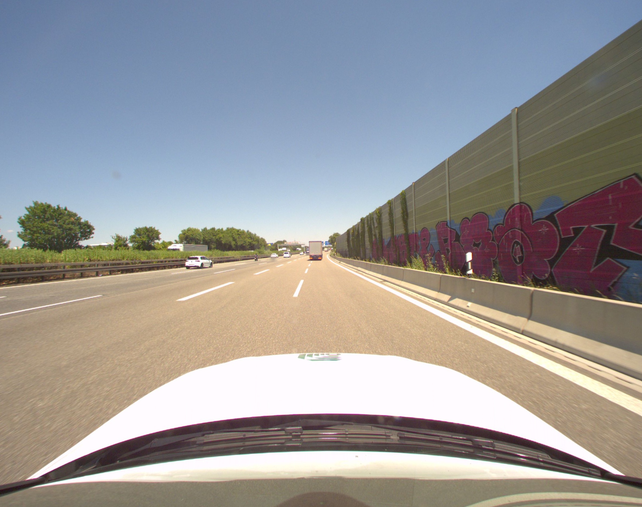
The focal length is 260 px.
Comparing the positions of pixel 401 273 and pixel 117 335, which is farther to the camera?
pixel 401 273

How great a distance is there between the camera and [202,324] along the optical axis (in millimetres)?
5931

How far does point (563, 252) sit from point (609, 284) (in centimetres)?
115

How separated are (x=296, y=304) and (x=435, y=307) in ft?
13.1

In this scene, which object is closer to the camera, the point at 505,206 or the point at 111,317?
the point at 111,317

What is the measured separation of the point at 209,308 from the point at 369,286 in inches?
280

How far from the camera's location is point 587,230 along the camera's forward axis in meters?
5.87

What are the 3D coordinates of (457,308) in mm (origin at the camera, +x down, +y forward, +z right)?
(1447, 7157, 3651)

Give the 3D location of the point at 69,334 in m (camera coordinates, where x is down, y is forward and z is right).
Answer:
(1.62, 5.22, -5.05)

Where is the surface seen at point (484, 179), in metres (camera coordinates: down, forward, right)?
(-2.50, 9.21, 5.63)

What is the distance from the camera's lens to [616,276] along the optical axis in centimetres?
523

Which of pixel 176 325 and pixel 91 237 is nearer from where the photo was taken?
pixel 176 325

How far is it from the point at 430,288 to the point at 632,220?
16.0 feet

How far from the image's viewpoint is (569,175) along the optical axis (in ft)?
20.4

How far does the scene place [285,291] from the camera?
441 inches

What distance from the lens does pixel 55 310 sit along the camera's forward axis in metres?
7.66

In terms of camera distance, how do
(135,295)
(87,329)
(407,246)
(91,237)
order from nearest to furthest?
(87,329) < (135,295) < (407,246) < (91,237)

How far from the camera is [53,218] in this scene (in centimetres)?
3946

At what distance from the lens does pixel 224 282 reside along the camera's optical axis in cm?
1475

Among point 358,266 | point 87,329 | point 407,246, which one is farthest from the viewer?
point 358,266

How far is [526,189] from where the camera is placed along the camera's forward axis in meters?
7.43

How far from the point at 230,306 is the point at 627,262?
29.8 feet

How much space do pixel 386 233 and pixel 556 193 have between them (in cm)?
1538
